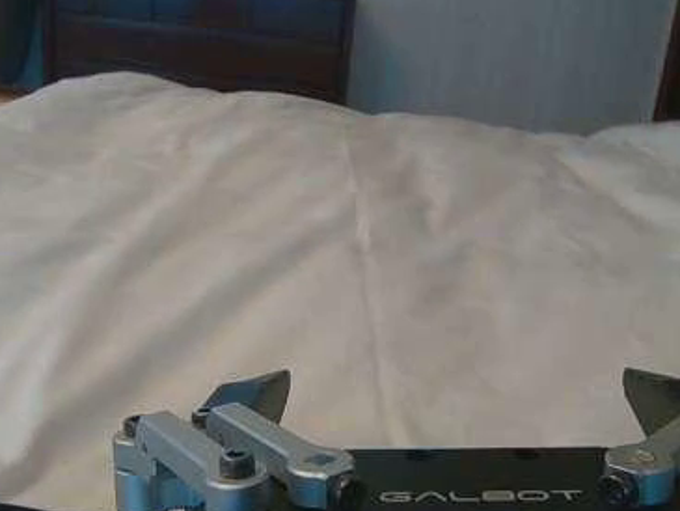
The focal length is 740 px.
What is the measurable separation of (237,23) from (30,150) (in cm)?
215.0

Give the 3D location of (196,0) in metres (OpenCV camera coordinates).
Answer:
(-0.539, -0.965, 2.806)

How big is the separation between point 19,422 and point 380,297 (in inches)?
9.76

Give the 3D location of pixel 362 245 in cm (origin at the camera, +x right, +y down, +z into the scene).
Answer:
(2.0, -0.9, 63.3)

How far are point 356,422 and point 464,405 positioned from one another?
6.6 centimetres

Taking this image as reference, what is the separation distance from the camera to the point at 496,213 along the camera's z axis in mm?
800

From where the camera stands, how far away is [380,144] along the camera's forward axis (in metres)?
1.096

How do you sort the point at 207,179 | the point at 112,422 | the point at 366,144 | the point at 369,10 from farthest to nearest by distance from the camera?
the point at 369,10, the point at 366,144, the point at 207,179, the point at 112,422

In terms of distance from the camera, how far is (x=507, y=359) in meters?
0.469

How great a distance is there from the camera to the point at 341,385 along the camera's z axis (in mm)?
418

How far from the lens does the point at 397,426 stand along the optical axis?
1.264 feet

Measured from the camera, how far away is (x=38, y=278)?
0.511 metres

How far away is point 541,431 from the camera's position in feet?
1.285

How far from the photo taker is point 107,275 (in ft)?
1.725

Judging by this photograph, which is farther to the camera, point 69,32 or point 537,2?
point 537,2

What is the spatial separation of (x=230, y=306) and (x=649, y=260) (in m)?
0.414

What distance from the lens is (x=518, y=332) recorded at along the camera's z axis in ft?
1.664

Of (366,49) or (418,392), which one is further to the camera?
(366,49)

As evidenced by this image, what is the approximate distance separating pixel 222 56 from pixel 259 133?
1988 millimetres

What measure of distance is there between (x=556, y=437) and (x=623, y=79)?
345.0cm

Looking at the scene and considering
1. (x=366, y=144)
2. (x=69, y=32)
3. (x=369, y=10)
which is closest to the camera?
(x=366, y=144)

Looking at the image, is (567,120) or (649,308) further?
(567,120)

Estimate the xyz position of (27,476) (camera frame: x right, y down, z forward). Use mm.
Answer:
(-128, 91, 322)
